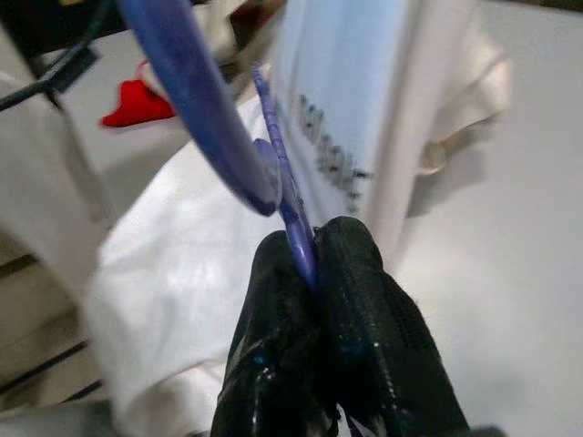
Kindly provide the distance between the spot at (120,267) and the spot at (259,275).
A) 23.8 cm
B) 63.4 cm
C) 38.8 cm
A) 23.8 cm
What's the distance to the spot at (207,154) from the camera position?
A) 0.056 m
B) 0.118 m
A) 0.056 m
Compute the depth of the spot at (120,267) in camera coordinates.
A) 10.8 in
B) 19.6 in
A) 10.8 in
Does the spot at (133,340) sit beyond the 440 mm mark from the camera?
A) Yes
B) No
B) No
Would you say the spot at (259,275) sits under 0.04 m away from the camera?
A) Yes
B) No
B) No
